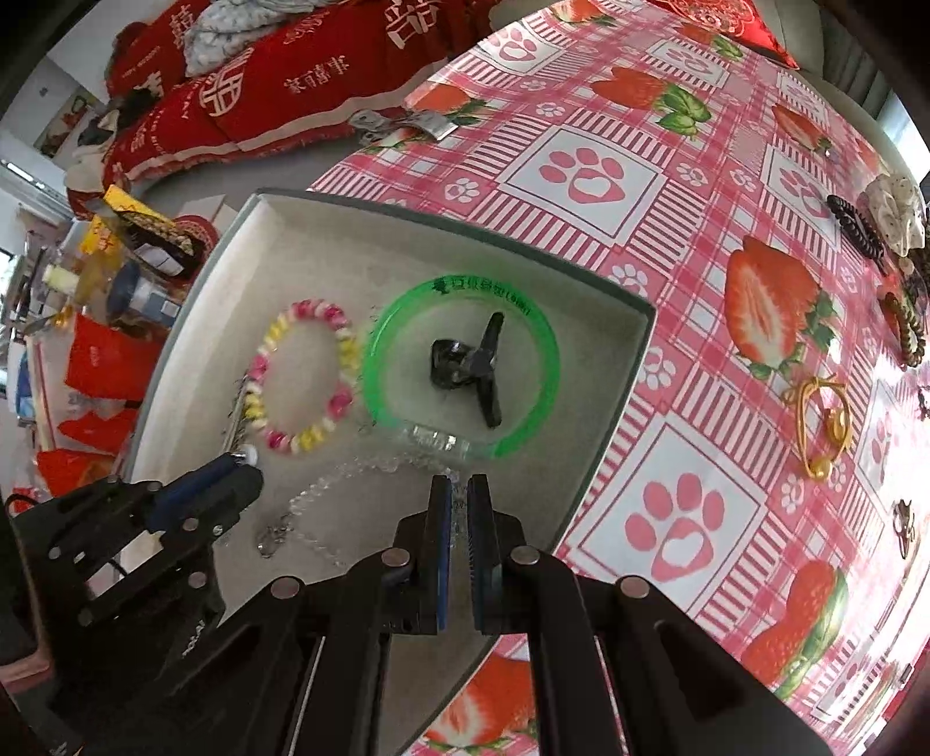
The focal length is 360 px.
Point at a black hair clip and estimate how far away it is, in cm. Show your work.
Location: (457, 366)
Edge pixels: (431, 368), (493, 369)
Apparent span = √((493 - 431)² + (369 - 368)²) = 62 px
True span ≈ 2.3 cm
Distance = focal length × true span / apparent span = 360 × 2.3 / 62 = 13.4 cm
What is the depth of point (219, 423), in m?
0.168
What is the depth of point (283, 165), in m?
0.957
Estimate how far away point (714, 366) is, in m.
0.127
